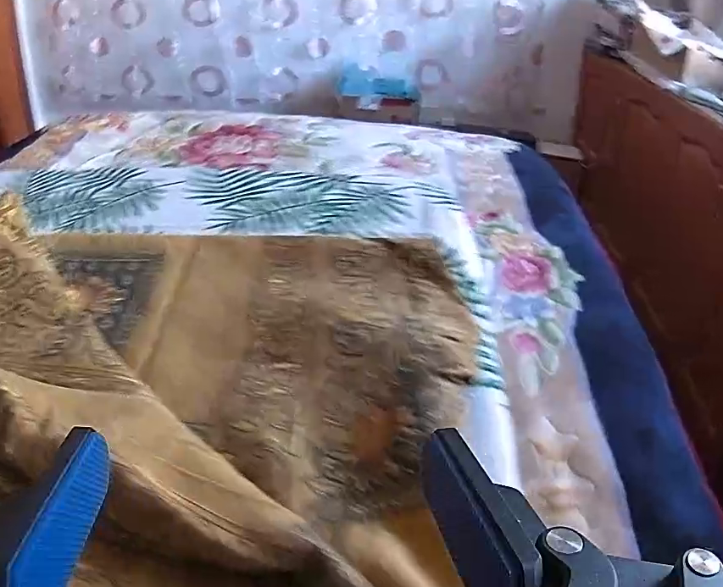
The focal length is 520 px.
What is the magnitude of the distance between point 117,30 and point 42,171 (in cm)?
187.7

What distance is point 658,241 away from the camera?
1462 millimetres

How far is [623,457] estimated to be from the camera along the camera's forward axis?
571 mm

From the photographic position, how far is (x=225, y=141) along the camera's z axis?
1.260m

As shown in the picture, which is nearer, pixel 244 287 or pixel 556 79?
pixel 244 287

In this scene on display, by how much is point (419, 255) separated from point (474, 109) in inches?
76.19

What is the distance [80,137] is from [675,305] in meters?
1.750

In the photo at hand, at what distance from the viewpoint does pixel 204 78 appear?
1.984 meters

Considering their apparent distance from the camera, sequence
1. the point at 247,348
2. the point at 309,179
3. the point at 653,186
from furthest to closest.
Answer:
the point at 653,186 > the point at 309,179 > the point at 247,348

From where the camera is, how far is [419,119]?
2.064 m

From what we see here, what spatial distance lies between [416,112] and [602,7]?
2.980 feet

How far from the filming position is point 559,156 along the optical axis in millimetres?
1996

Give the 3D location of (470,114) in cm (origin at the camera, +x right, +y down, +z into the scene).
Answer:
(47.0, -72.7, 205.6)

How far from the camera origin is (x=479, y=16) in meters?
1.835

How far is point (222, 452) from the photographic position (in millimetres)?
193

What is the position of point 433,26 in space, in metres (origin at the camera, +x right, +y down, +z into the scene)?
(0.321, -1.042, 1.880)

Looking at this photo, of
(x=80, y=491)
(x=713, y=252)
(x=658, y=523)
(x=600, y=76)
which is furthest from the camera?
(x=600, y=76)

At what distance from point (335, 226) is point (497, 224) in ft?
2.379

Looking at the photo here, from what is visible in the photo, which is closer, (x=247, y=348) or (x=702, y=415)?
(x=247, y=348)

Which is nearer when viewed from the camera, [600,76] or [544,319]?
[544,319]

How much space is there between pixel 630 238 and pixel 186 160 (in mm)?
1428

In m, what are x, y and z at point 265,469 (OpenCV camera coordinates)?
(-0.035, 0.066, 0.188)

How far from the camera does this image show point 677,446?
587mm
